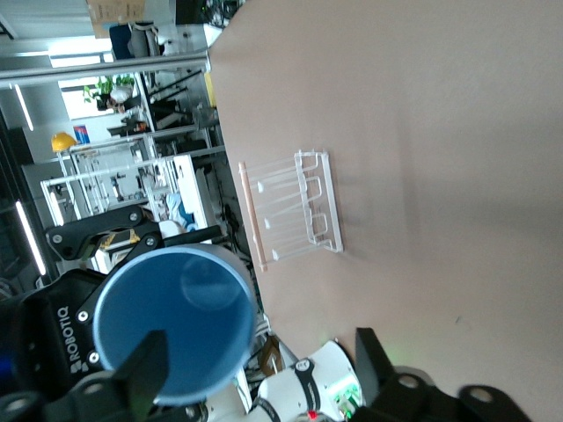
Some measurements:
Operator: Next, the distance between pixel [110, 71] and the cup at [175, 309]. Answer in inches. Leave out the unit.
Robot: 57
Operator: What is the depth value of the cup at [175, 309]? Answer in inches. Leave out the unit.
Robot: 8
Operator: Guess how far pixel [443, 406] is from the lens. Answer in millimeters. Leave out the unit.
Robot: 100
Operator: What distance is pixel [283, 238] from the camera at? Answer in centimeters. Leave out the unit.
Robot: 100
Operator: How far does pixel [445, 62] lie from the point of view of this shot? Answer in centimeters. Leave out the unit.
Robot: 44
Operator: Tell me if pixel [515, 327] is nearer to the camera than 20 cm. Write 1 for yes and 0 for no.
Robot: 0
